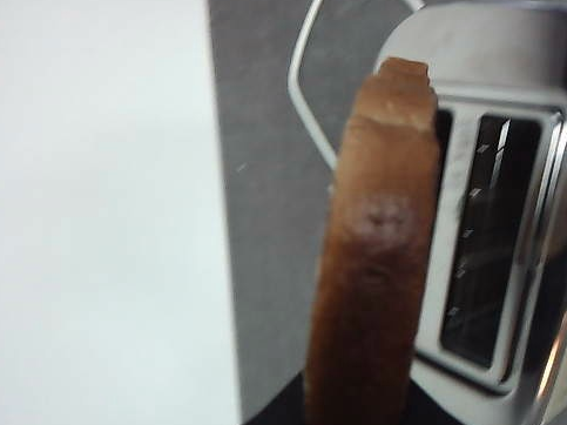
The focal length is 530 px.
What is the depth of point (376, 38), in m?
0.528
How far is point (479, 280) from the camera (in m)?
0.301
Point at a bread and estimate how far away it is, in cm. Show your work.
Location: (372, 291)
Edges: (317, 289), (421, 305)
Apparent size = sqrt((421 - 317)^2 + (305 - 289)^2) = 105 px
Physical size: about 1.6 cm
Depth = focal length * physical size / apparent size = 530 * 1.6 / 105 = 8.1 cm
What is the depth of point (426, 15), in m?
0.300
